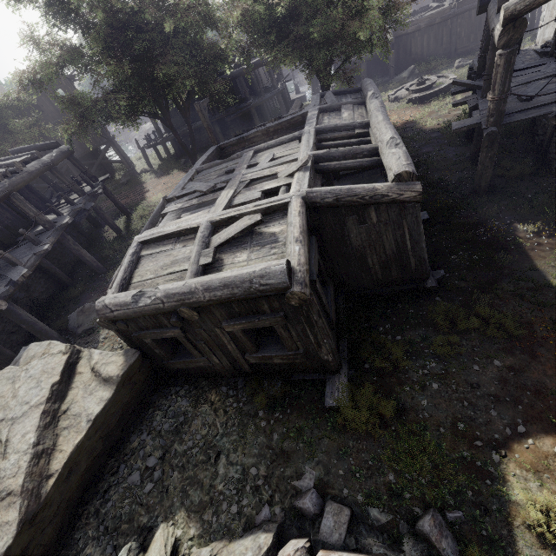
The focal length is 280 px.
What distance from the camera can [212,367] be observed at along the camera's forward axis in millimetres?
6898

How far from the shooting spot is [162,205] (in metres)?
9.37

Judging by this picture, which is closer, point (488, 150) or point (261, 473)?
point (261, 473)

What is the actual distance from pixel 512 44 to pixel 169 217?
388 inches

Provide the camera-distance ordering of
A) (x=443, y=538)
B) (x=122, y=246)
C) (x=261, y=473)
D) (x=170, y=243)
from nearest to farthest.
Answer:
(x=443, y=538) → (x=261, y=473) → (x=170, y=243) → (x=122, y=246)

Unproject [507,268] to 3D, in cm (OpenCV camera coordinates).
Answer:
(574, -23, 694)

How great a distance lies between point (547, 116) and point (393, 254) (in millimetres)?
5960

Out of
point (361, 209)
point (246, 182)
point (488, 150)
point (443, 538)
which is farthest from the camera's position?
point (488, 150)

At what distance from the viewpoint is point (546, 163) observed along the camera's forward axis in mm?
9633

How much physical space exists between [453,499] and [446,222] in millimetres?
7524

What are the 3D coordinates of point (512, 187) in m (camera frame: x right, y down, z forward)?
(7.79, -3.01, 9.21)

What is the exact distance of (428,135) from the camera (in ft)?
46.9

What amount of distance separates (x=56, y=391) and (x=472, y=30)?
34.9 m

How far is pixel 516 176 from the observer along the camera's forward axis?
9.58 meters

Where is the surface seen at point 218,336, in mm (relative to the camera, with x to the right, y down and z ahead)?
(-1280, 1262, 5980)

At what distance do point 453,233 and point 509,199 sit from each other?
2444mm

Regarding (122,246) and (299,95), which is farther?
(299,95)

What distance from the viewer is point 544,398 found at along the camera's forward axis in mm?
4805

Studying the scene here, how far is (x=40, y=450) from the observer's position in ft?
16.7

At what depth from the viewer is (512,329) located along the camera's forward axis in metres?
5.72

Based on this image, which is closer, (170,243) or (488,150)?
(170,243)

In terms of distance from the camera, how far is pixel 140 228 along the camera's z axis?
17.0 m

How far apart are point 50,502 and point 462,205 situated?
12.6 meters
